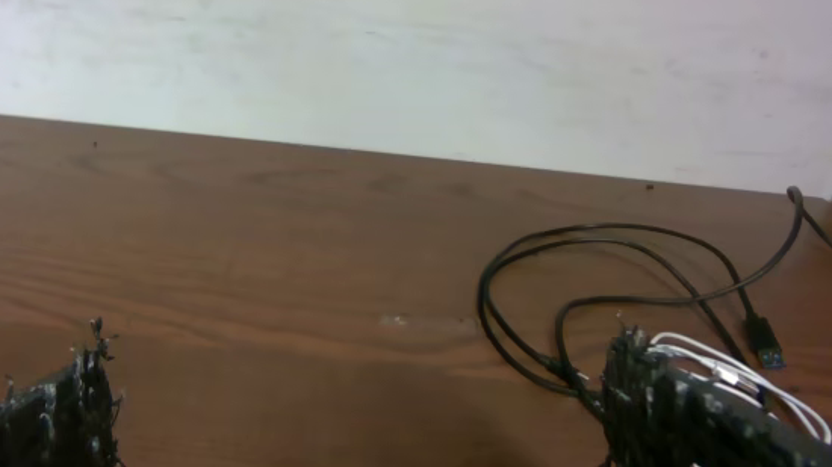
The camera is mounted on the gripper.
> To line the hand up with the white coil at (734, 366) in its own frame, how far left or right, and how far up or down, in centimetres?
right by 26.5cm / down by 15.9cm
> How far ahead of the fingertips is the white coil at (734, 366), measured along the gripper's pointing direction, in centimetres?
~19.2cm
